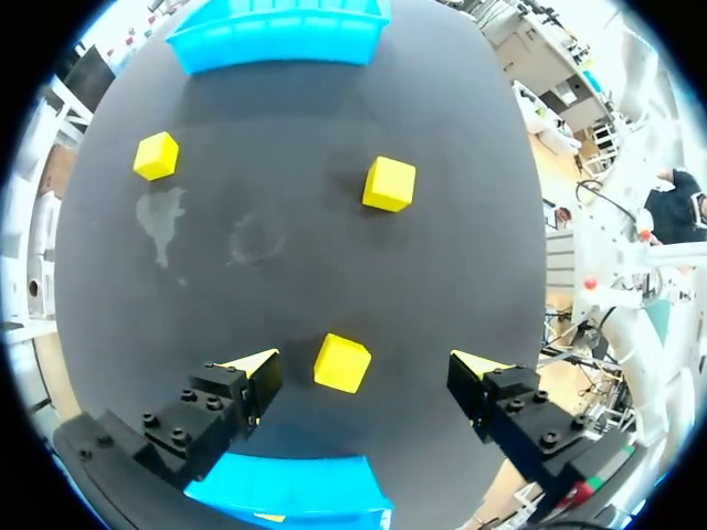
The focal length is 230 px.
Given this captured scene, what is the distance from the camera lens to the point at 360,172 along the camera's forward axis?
18.0cm

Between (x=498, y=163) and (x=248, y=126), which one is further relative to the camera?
(x=498, y=163)

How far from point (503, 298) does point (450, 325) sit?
0.242 ft

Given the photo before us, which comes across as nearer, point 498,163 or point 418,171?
point 418,171

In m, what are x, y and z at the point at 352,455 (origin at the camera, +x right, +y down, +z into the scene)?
(-0.011, 0.178, 0.170)

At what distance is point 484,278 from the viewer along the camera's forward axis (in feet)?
0.678

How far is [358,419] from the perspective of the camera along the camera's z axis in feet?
0.568

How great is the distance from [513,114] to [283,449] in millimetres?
503

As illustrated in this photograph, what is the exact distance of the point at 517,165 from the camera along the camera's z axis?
0.228m

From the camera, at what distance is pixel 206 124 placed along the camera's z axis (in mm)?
148

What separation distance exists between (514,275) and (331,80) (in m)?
0.284

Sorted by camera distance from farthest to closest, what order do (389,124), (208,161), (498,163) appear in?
(498,163)
(389,124)
(208,161)

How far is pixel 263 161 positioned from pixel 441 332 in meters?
0.211

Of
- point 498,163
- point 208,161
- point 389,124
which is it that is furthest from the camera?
point 498,163

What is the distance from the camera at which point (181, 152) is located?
0.143m

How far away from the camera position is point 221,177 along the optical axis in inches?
6.04

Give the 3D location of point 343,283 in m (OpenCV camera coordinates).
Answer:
(-0.016, 0.010, 0.175)

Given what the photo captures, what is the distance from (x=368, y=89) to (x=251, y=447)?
1.194 ft

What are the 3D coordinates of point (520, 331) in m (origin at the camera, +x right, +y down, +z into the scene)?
(0.184, 0.073, 0.221)

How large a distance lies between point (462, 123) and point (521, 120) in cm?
14.9

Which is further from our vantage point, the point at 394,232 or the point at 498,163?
the point at 498,163

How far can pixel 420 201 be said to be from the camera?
19.2 cm

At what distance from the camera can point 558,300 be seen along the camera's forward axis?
3.372ft
